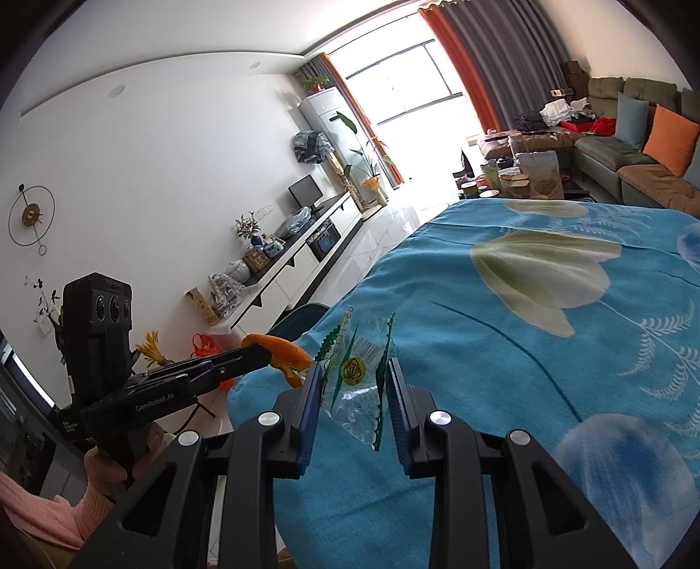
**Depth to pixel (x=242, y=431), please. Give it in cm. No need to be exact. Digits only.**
7

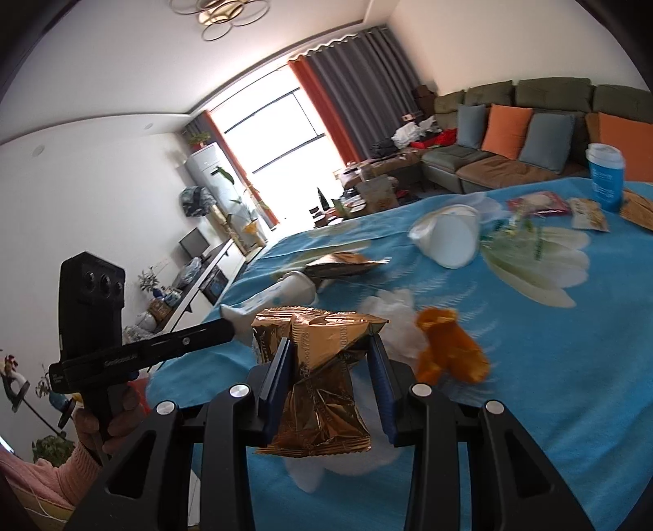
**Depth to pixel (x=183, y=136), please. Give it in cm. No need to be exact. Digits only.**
286

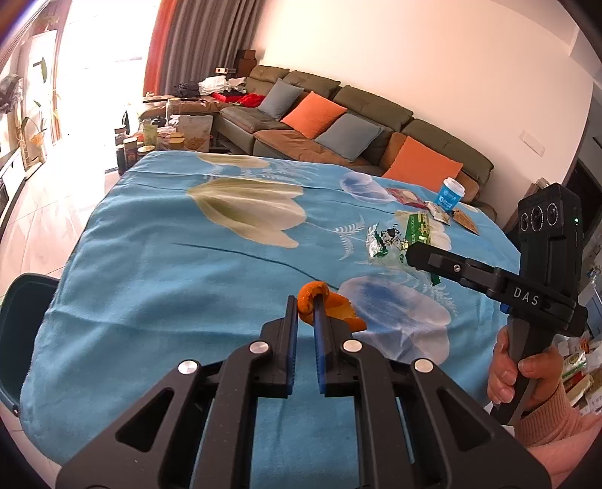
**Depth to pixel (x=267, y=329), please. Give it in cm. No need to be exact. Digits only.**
10

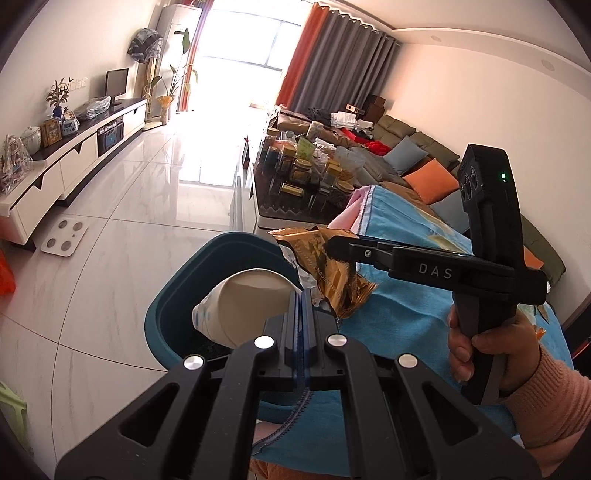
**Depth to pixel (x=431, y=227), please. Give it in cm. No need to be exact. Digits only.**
41

